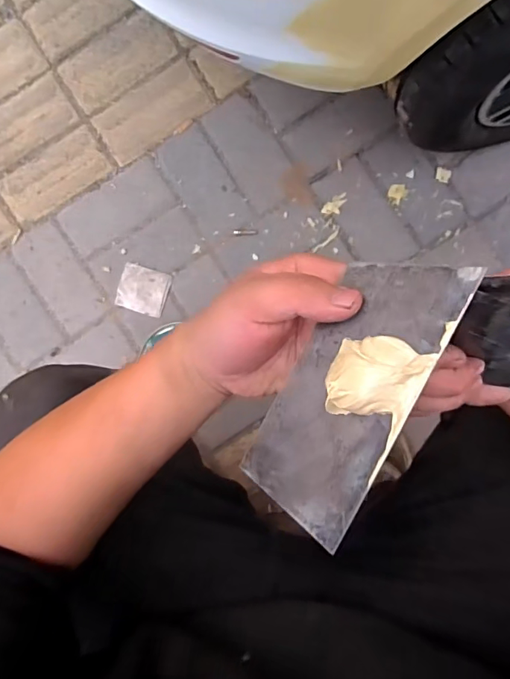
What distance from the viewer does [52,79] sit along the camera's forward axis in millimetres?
795

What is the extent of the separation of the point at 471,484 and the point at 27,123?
84.0 cm

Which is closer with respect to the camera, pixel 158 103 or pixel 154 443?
pixel 154 443

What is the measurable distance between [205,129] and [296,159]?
0.534 feet

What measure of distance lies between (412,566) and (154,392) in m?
0.275

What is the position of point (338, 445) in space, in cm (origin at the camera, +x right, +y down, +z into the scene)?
(3.9, 5.0, 22.6)

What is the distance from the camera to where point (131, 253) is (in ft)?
2.692

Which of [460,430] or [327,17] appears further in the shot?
[460,430]

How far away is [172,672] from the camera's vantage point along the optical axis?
11.55 inches

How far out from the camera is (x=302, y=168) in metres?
0.808

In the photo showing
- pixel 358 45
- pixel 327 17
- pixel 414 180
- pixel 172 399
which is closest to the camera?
pixel 172 399

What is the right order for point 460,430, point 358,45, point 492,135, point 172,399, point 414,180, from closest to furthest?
point 172,399 < point 358,45 < point 460,430 < point 492,135 < point 414,180

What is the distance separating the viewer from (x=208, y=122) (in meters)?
0.808

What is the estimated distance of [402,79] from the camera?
54.1 cm

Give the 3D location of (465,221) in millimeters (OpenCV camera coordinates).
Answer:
(350, -197, 797)

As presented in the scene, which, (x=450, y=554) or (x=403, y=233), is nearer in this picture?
(x=450, y=554)

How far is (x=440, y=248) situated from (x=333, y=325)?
0.626m

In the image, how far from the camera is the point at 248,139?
0.809 m

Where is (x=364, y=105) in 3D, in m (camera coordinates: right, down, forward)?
(0.185, -0.396, 0.807)

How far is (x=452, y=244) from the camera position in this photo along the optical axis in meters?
0.799

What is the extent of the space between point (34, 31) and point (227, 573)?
0.870 m

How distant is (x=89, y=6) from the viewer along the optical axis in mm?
779

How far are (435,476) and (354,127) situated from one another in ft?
2.006
